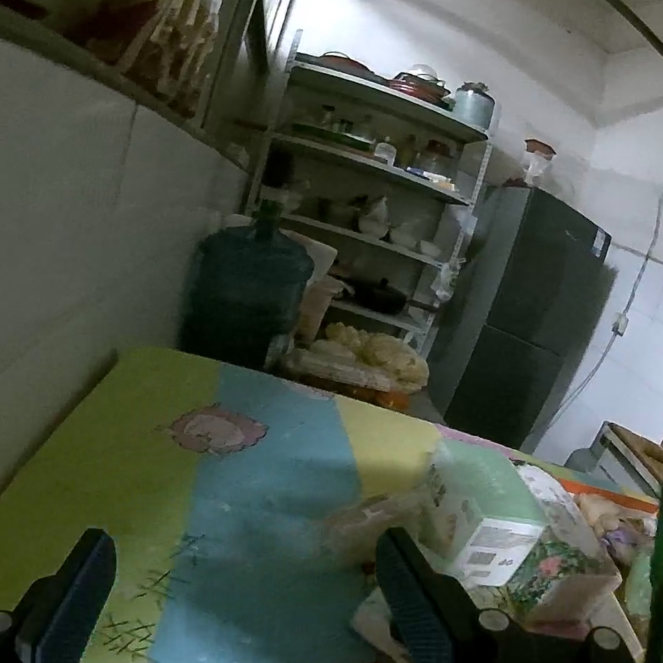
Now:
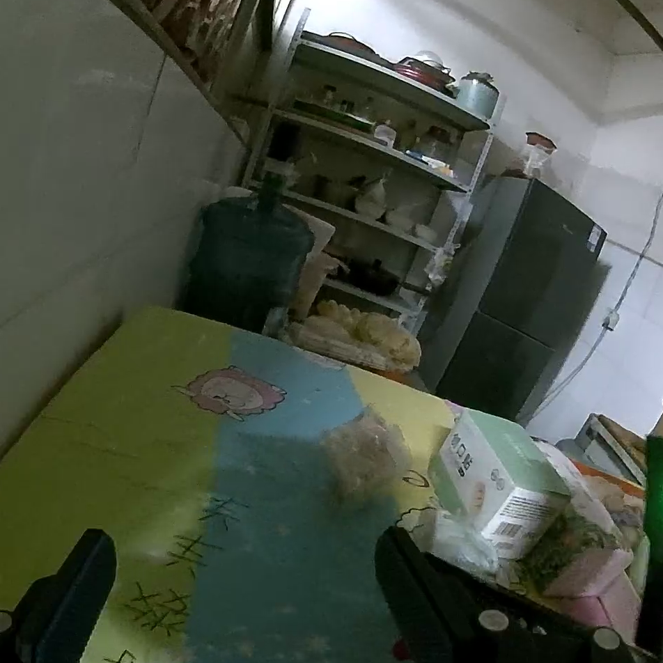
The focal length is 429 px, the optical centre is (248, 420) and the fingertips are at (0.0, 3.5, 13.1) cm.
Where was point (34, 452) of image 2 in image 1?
[24, 494]
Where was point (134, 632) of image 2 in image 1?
[102, 654]
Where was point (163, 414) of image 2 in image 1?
[145, 455]
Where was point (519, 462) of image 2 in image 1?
[492, 491]
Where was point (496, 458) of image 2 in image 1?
[468, 489]
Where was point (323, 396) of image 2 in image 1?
[306, 429]
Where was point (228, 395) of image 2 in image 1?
[210, 433]
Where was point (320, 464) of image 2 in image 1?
[294, 499]
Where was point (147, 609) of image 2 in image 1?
[115, 635]
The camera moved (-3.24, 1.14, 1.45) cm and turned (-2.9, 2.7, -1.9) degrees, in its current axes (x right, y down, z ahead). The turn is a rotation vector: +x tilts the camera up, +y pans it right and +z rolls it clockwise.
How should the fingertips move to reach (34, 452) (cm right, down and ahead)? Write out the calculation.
Same point in image 1: (24, 494)
Lens distortion: too large to triangulate
Estimated depth ≈ 22.7 cm
Right of the camera ≈ -12.5 cm
Down from the camera ≈ 1.8 cm
Offset = (right, down, depth) - fingertips = (-12.5, 1.8, 22.7) - (0.0, 3.5, 13.1) = (-12.5, -1.7, 9.6) cm
Is that point where the fingertips would close? no
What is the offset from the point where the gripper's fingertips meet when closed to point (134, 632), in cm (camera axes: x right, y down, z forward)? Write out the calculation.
Same point in image 1: (102, 654)
Lens distortion: too large to triangulate
Estimated depth ≈ 16.0 cm
Right of the camera ≈ -4.8 cm
Down from the camera ≈ 8.9 cm
Offset = (right, down, depth) - fingertips = (-4.8, 8.9, 16.0) - (0.0, 3.5, 13.1) = (-4.8, 5.4, 2.9) cm
Is that point where the fingertips would close? no
